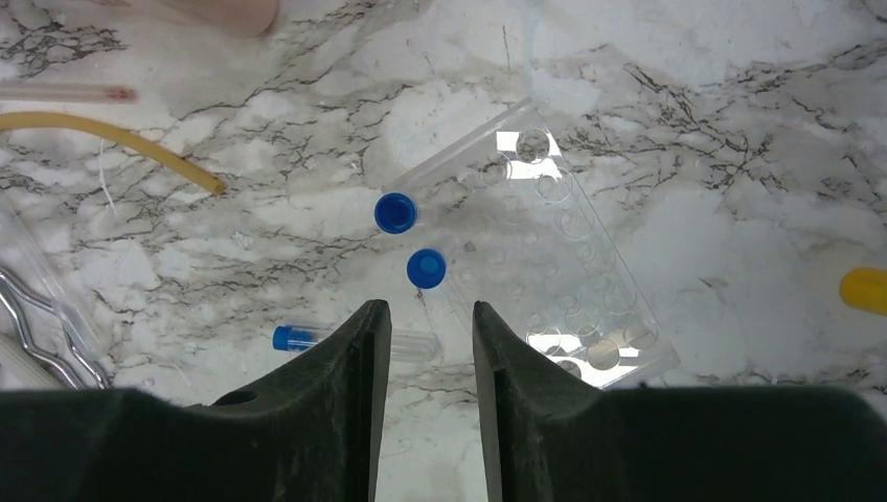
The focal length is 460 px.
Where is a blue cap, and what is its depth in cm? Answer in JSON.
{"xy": [426, 266], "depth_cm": 14.8}
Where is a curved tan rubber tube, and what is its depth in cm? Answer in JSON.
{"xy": [20, 119], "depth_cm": 24.2}
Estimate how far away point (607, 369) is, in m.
0.235
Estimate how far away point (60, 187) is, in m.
0.245
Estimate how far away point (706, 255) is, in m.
0.225
